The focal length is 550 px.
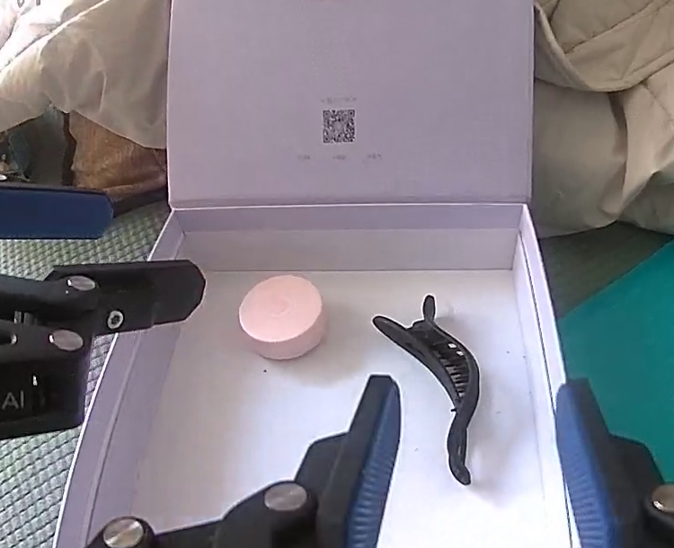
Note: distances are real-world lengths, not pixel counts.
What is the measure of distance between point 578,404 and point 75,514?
0.23 metres

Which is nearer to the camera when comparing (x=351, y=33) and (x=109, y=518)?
(x=109, y=518)

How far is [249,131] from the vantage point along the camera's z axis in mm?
326

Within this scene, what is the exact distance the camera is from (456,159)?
0.31 meters

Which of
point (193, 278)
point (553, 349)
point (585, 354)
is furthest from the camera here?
point (585, 354)

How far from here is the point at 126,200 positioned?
0.44 meters

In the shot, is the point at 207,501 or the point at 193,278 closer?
the point at 193,278

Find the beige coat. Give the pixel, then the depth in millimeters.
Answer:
(669, 48), 301 millimeters

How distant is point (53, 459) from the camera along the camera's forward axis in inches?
11.75

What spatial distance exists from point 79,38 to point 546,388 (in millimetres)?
354

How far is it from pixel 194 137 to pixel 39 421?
0.26m

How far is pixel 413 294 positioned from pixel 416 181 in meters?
0.07

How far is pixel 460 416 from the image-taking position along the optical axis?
26.5 cm

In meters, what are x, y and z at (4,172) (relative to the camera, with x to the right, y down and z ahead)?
(-0.326, -0.088, 0.455)

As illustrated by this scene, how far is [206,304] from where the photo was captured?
0.36 metres

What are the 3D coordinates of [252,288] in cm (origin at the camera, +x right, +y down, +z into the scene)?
(-5.7, 1.0, 36.6)

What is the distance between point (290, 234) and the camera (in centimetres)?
34.9

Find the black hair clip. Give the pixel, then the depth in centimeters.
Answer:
[447,374], 28.2 centimeters

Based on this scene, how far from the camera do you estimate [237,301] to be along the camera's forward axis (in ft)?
1.18
